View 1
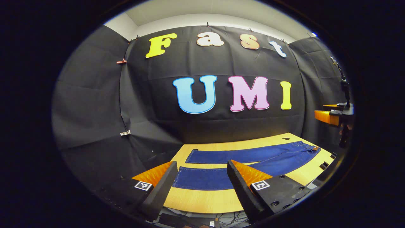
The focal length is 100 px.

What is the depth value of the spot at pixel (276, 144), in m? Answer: 0.697 m
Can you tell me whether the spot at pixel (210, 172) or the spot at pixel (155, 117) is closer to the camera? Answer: the spot at pixel (210, 172)
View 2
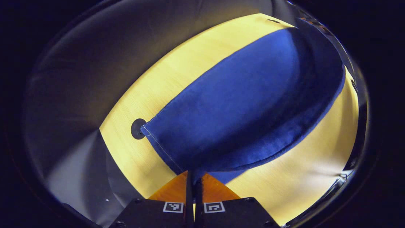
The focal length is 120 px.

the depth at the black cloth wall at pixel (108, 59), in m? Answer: 0.158 m
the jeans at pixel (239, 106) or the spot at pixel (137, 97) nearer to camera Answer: the jeans at pixel (239, 106)
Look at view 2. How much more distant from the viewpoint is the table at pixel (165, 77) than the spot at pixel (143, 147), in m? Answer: 0.049 m
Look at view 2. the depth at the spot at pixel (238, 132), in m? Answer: 0.210 m
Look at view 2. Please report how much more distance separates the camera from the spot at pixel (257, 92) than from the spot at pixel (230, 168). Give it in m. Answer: 0.036 m
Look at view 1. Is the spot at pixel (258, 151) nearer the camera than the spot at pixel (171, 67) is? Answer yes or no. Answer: yes
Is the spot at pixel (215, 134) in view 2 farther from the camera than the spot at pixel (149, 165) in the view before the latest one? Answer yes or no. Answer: no
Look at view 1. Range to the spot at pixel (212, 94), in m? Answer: 0.798 m
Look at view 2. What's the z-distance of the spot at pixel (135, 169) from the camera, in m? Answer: 0.217 m
